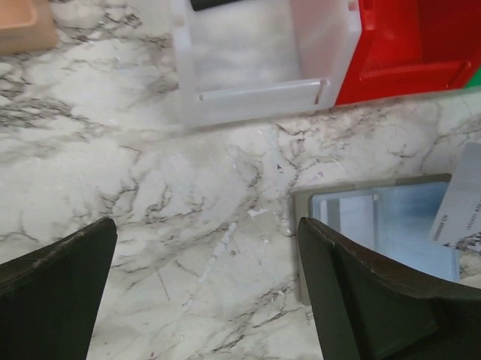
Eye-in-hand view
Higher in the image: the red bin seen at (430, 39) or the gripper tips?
the red bin seen at (430, 39)
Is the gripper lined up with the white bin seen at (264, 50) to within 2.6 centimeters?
no
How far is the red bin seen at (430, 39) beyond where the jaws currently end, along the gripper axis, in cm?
20.0 centimeters
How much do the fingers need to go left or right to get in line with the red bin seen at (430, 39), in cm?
right 19.2 centimeters
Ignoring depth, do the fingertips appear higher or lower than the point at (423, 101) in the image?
lower
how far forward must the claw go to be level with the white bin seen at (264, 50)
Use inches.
7.1 inches
